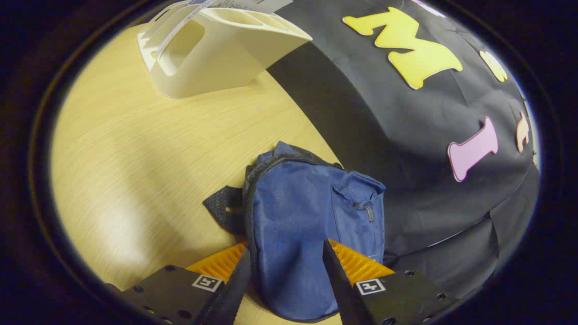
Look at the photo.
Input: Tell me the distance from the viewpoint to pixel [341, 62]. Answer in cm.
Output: 42.2 cm
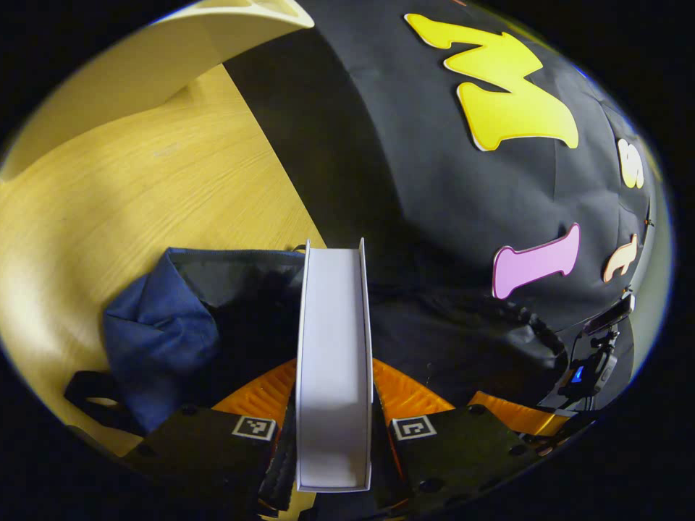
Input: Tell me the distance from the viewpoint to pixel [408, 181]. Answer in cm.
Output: 34.8 cm
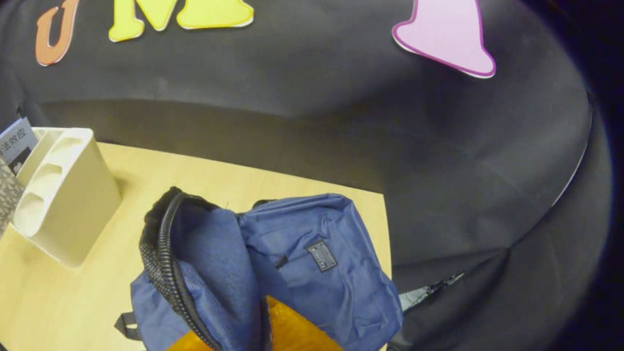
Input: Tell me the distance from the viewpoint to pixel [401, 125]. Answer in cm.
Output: 40.2 cm
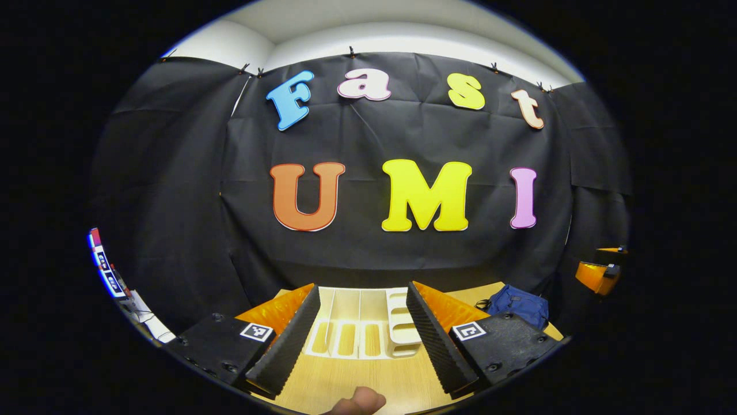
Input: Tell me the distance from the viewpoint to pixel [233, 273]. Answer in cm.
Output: 63.7 cm
